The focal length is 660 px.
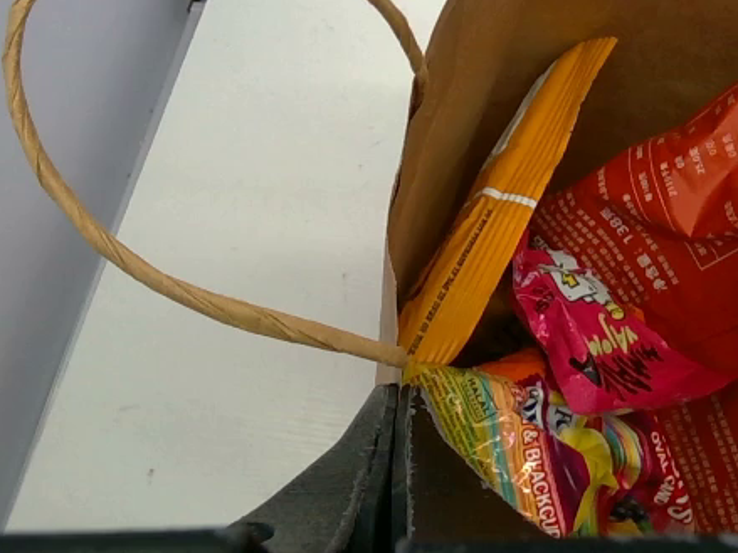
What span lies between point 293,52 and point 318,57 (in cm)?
2.3

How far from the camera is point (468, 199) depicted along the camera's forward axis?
0.232 metres

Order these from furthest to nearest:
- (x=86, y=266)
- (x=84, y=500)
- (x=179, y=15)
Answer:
(x=179, y=15) > (x=86, y=266) > (x=84, y=500)

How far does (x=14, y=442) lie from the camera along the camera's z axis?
466mm

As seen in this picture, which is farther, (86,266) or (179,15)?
(179,15)

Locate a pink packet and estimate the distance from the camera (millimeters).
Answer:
[597,333], 234 millimeters

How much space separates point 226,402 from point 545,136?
30.8 cm

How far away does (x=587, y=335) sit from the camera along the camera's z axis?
22.9 centimetres

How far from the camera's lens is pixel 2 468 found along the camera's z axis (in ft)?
1.498

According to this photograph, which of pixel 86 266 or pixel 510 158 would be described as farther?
pixel 86 266

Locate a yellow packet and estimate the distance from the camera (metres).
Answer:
(505,205), 0.220 metres

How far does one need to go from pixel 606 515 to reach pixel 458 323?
3.24 inches

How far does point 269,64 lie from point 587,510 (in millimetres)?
474

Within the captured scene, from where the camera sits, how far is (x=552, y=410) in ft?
0.662

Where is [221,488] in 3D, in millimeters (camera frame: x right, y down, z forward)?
(-95, 138, 434)

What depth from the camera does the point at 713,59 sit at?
0.806 feet

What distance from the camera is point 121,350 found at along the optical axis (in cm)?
47.9

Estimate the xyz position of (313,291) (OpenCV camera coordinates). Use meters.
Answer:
(-0.039, 0.011, 0.482)

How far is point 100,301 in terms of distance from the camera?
0.496 meters

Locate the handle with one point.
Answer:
[94, 231]
